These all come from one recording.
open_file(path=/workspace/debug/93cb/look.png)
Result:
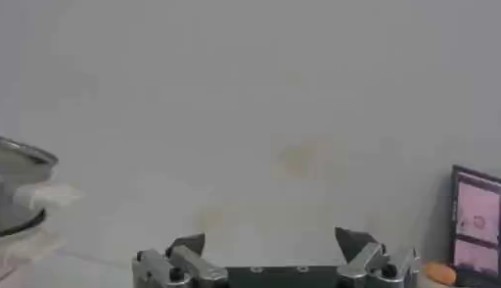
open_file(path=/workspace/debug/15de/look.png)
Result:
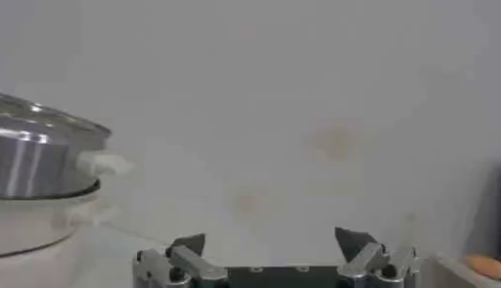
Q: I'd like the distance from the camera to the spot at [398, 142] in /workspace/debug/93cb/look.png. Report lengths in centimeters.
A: Around 75.4cm.
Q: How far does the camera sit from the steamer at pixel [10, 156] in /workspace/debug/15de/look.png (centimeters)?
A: Around 29.3cm.
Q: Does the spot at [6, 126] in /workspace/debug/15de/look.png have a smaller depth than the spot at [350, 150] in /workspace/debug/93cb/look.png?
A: Yes.
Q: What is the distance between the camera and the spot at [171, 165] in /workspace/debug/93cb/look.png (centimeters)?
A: Around 71.2cm.
